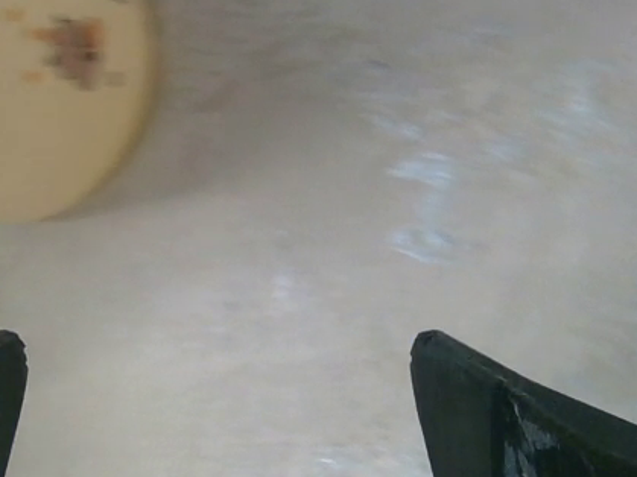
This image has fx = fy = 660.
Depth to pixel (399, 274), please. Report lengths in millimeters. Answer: approx. 365 millimeters
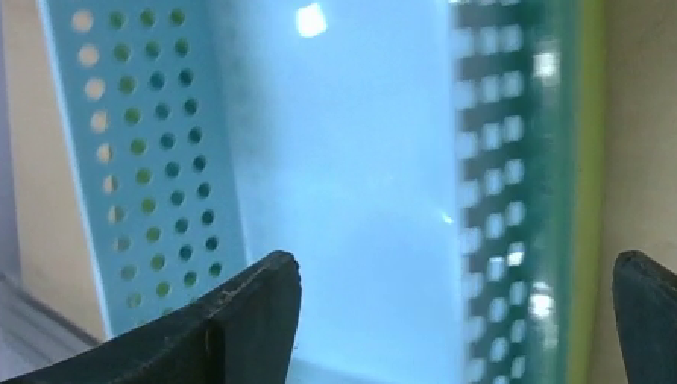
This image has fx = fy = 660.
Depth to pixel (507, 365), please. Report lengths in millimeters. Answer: approx. 205 millimeters
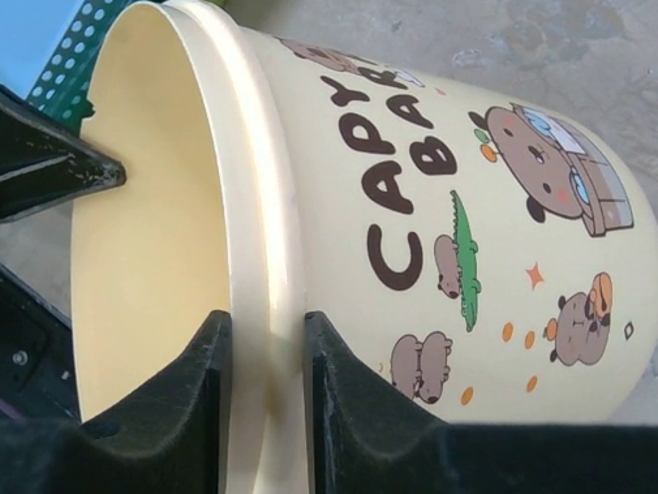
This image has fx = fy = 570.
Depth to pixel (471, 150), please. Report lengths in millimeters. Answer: approx. 204 millimeters
